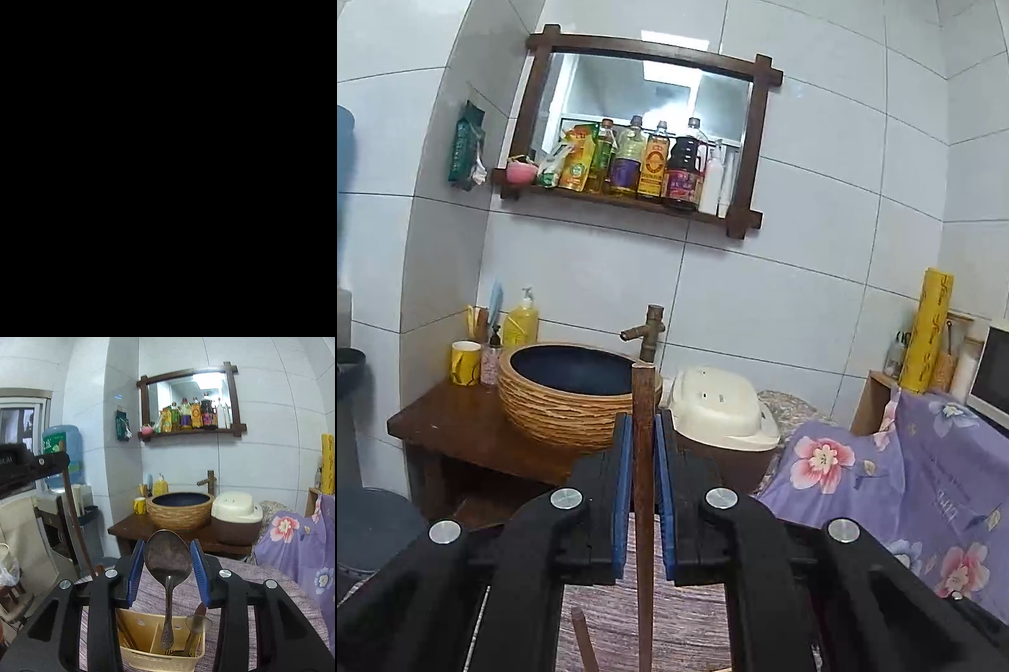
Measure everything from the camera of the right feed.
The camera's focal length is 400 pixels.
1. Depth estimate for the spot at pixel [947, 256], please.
108.8 cm
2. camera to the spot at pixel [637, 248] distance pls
109.3 cm
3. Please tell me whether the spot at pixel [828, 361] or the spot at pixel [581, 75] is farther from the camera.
the spot at pixel [828, 361]
